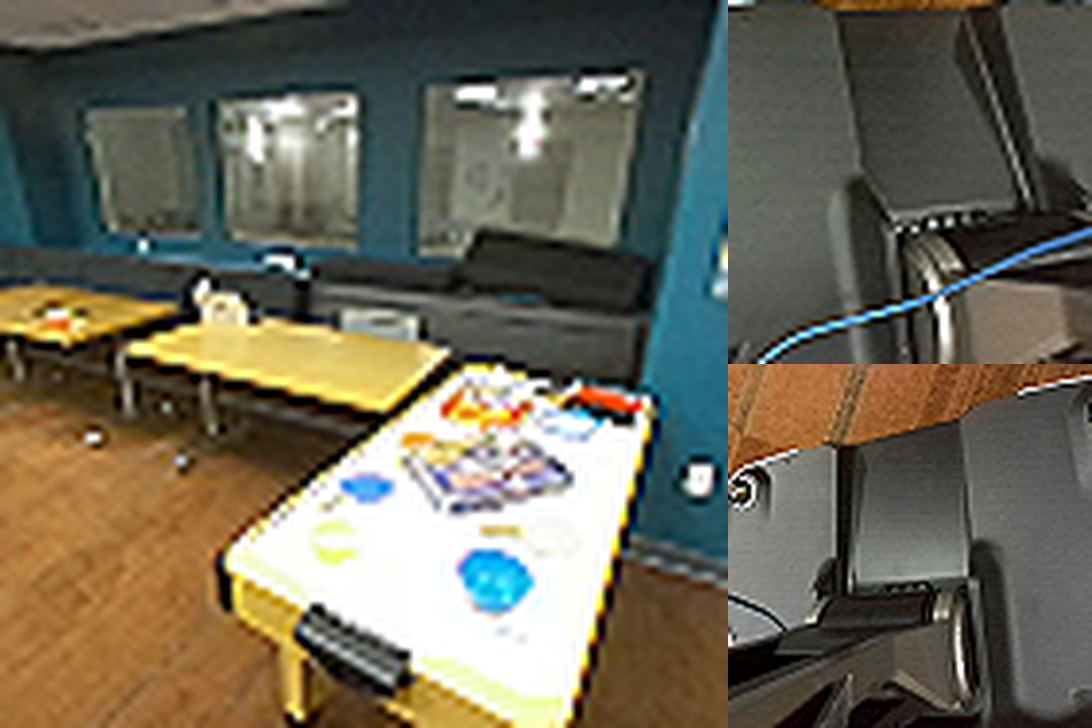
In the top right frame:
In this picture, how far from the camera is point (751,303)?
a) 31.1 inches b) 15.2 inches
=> b
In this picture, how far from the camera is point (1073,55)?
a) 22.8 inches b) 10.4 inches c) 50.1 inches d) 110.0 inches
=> a
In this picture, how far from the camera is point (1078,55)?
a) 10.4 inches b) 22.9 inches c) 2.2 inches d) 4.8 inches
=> b
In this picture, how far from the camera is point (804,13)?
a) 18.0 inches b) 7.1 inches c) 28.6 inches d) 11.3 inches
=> a
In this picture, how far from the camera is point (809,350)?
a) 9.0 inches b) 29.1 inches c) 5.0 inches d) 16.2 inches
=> d
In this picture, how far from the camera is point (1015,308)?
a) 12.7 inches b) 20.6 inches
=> a
